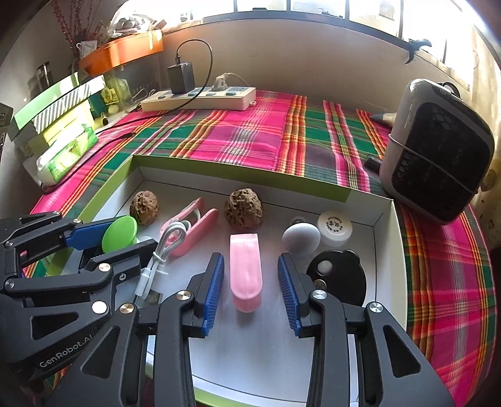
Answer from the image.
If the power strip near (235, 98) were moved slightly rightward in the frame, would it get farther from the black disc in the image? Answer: no
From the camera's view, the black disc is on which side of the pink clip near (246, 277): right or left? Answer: right
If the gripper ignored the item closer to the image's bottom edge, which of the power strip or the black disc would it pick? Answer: the power strip
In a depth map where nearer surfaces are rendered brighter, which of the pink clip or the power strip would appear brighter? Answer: the pink clip
